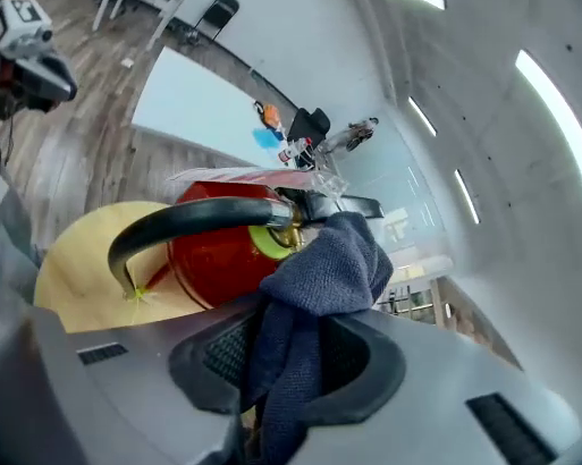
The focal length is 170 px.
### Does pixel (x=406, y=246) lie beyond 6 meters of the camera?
no

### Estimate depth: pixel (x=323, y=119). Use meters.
1.55

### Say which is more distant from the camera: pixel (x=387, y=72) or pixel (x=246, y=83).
pixel (x=387, y=72)

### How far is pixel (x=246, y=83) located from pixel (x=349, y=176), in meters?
3.97

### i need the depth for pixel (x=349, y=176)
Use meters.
5.18

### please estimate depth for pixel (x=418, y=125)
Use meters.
3.89

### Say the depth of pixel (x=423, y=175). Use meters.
3.99

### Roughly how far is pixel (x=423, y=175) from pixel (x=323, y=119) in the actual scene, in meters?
4.23

